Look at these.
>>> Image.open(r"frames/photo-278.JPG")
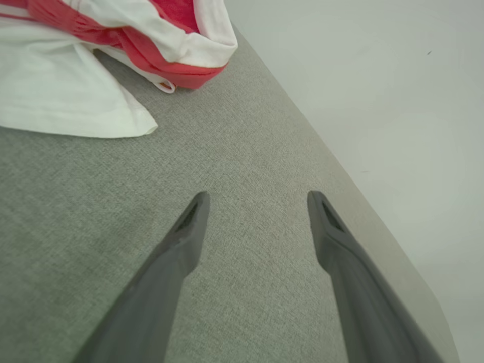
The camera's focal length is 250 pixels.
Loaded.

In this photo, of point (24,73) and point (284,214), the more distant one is point (284,214).
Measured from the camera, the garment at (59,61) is 0.13 metres away.
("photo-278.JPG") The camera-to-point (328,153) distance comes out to 0.38 metres.
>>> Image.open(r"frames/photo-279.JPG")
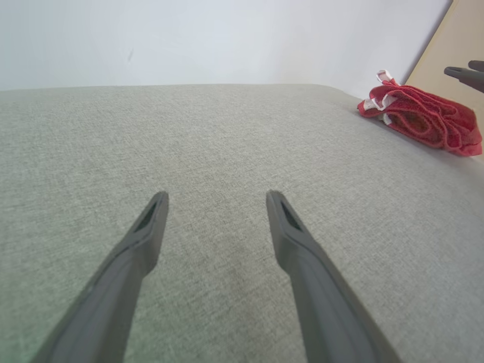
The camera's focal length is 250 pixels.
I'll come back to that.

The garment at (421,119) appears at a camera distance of 0.33 metres.
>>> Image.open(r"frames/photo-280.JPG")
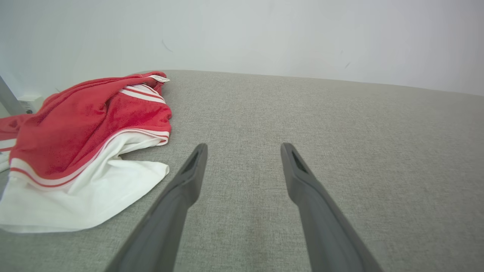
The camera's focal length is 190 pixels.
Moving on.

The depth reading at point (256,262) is 0.14 metres.
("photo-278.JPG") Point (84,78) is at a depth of 0.13 metres.
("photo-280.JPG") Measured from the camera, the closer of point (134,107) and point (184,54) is point (134,107).
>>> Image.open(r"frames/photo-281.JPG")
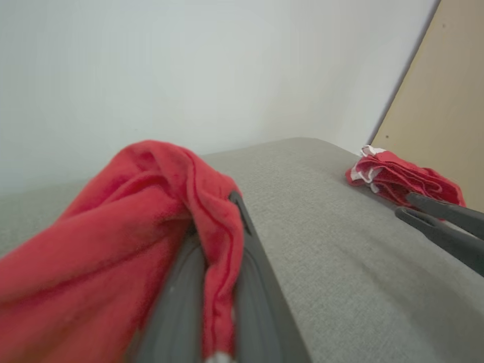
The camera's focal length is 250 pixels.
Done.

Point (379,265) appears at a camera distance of 0.27 metres.
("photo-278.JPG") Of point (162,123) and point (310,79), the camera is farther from point (310,79).
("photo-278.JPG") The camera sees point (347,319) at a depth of 0.06 metres.
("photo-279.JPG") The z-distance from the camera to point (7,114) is 0.16 metres.
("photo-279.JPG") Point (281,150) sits 0.22 metres from the camera.
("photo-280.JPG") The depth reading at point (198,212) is 0.16 metres.
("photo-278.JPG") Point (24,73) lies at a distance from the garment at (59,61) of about 0.02 metres.
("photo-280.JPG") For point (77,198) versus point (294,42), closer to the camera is point (77,198).
